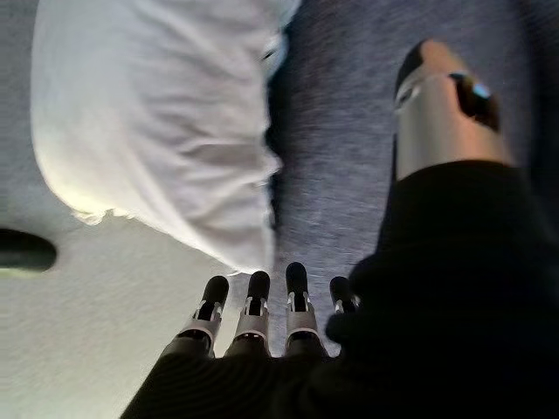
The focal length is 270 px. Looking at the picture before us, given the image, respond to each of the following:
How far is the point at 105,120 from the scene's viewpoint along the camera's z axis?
0.216 meters

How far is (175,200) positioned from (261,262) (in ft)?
0.290

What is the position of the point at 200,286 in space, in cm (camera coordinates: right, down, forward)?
(-16.7, 15.6, 57.8)

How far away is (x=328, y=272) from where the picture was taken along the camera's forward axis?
243mm

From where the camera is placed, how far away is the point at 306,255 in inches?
9.46

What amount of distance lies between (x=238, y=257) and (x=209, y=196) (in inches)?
2.21

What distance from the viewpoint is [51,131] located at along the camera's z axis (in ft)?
0.916

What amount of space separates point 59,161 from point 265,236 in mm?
238

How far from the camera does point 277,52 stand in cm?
24.4

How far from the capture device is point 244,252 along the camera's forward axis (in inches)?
9.05

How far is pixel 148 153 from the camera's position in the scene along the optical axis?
20.7cm

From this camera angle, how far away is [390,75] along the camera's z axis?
0.778ft

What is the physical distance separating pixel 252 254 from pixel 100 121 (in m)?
0.165

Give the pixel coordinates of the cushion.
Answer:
(157, 121)

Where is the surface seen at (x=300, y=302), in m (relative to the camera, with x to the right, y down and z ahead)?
(0.010, 0.039, 0.118)
